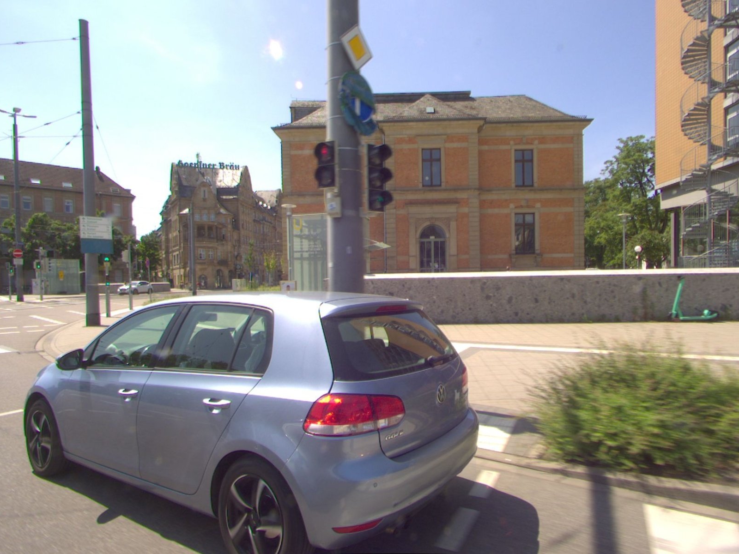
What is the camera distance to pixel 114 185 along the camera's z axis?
263 feet

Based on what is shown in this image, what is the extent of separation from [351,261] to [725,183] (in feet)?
104

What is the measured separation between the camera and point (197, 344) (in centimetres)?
292

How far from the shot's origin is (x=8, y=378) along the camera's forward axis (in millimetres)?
8030

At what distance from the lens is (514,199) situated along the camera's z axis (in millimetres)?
29518

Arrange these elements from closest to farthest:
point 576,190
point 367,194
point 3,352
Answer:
point 367,194 → point 3,352 → point 576,190

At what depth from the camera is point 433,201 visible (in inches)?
1151

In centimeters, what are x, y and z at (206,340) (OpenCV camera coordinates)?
(-110, 42, 313)

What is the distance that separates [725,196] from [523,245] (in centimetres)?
1175

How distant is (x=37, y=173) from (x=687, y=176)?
85.8 metres

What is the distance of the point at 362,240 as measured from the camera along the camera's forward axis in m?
5.86

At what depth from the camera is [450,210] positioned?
29.1m

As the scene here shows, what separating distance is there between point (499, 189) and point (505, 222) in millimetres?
2082

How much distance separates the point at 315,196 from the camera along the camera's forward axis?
30.4m

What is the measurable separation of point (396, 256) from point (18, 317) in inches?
762

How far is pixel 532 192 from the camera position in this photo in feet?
96.0

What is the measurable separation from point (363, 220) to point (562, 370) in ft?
12.4

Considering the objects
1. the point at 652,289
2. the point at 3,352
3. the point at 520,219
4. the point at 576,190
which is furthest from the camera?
the point at 520,219

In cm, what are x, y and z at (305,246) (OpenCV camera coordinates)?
(-298, -139, 2162)

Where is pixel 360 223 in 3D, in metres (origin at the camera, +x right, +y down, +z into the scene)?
(-0.11, -0.66, 5.78)

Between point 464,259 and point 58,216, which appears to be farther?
point 58,216

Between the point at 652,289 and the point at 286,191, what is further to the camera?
the point at 286,191
